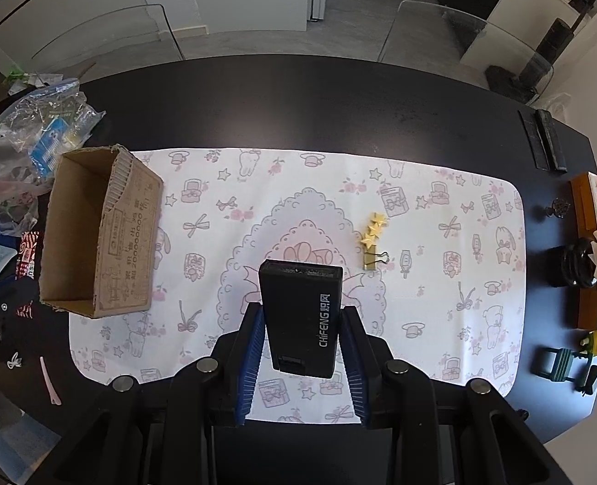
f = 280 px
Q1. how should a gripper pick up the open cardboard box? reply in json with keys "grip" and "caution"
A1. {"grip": "pinch one of the side walls, or hold it from two opposite sides", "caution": "squeeze gently, since thin cardboard can bend or crush"}

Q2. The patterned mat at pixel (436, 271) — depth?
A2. ~38.0 cm

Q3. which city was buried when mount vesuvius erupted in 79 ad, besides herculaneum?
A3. pompeii was buried in that eruption.

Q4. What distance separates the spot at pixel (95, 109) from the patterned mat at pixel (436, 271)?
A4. ~70.0 cm

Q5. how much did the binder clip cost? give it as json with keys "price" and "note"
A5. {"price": null, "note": "can't tell what it cost from a photo"}

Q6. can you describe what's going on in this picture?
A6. a dark table with a pale, cartoon-printed mat on it is seen from above, and two black gripper arms with blue pads are holding a black box-shaped item over the mat. an open cardboard box sits on the left, with a few yellow stars and a binder clip to the right of the middle. plastic bags and other odds and ends are around the table's edges, and there are clear chairs on the far side.

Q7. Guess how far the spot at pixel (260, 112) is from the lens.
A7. ~41.4 cm

